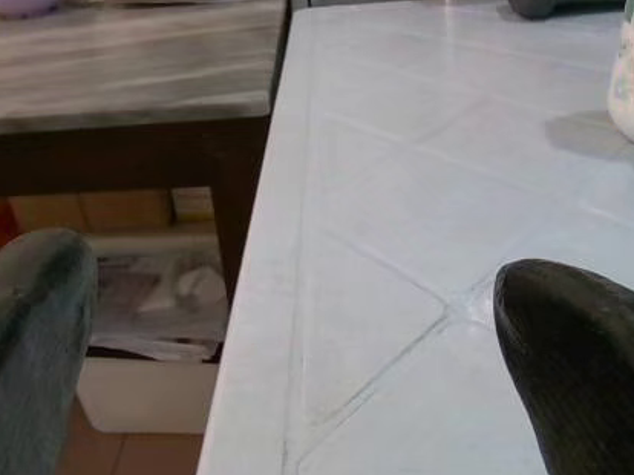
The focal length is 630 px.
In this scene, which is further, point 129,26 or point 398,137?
point 129,26

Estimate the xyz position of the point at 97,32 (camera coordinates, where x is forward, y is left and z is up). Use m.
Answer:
(0.758, 0.276, 0.257)

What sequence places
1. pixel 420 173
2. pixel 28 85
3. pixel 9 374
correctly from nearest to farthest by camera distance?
pixel 9 374, pixel 420 173, pixel 28 85

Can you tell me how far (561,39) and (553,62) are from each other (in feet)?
0.236

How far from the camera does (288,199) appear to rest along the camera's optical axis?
36.0 centimetres

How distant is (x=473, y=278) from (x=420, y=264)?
0.99 inches

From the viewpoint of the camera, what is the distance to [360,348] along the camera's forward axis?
251 millimetres

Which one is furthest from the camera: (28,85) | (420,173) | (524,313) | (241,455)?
(28,85)

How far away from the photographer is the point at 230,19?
0.765m

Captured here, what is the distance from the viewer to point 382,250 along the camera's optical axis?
310 mm

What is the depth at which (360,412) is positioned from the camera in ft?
0.728

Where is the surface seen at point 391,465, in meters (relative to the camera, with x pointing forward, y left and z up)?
(0.203, -0.023, -0.073)

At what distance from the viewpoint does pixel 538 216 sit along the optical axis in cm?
33.1

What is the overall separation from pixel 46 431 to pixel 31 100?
21.60 inches

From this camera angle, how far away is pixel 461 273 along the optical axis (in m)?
0.291

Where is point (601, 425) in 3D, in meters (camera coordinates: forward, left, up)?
(0.077, -0.033, -0.022)

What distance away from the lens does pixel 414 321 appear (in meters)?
0.264

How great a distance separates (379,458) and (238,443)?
0.047 meters

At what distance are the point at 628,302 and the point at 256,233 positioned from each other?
0.257 m

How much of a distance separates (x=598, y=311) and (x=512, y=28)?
625 millimetres

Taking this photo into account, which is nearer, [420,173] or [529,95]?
[420,173]

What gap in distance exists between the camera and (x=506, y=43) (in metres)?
0.600
